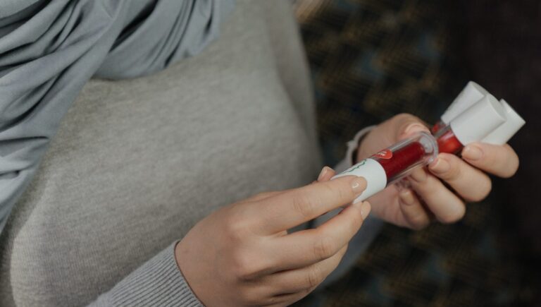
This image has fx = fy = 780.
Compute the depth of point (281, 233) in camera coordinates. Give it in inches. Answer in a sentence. The distance between the camera and point (281, 233) comes out to 20.1 in.
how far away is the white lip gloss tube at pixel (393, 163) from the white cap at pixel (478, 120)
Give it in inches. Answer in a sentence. The real-world distance between the white cap at pixel (478, 120) and the white lip gloss tube at pixel (393, 163) is approximately 2.6 in.
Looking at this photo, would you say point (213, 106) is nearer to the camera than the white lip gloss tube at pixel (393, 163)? No
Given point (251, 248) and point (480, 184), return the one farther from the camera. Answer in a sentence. Of point (251, 248) and point (480, 184), the one farther from the camera is point (480, 184).
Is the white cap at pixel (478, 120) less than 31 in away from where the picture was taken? Yes
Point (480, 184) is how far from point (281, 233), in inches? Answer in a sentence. Measured in 3D, the distance from point (281, 233) to point (480, 184) is 6.8 in.
